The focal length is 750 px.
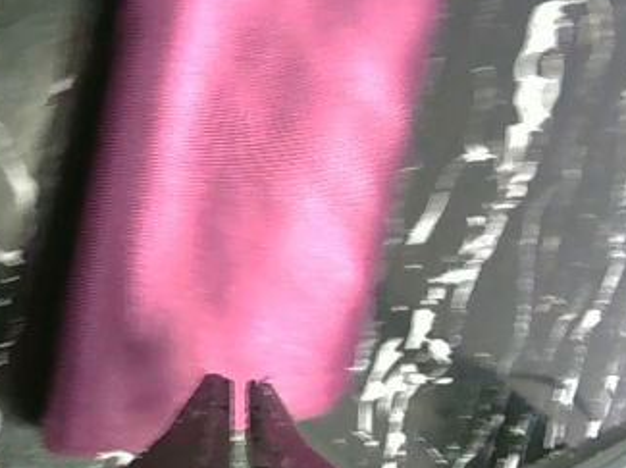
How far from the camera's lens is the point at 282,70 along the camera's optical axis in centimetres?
15.4

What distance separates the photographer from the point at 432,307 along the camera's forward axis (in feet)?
0.861

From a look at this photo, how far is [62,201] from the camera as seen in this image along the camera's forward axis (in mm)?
143

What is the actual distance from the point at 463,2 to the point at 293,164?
9.5cm

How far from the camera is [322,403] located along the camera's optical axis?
191mm

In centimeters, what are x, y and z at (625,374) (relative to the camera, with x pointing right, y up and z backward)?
(18.6, -8.5, -45.6)

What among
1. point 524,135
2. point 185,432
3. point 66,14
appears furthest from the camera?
point 524,135

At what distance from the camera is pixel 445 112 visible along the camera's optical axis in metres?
0.235

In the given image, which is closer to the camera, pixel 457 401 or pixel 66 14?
pixel 66 14

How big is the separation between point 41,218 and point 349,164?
71mm

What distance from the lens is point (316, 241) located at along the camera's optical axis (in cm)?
17.3

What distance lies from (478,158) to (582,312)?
0.498 feet

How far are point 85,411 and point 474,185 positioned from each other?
0.527 feet

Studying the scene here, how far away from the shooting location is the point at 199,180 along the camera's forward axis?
0.477ft

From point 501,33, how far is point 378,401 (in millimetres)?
125

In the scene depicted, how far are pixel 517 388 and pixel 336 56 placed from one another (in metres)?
0.222

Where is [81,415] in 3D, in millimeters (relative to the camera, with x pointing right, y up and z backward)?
(-47, -36, -146)

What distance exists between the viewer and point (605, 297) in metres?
0.390

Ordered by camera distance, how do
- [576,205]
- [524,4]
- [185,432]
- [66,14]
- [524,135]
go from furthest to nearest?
[576,205] > [524,135] > [524,4] > [66,14] > [185,432]

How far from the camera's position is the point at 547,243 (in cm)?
31.9

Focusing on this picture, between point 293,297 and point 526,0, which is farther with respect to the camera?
point 526,0

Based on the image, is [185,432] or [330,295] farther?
[330,295]

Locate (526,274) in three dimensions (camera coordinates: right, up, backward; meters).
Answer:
(0.086, -0.017, -0.311)
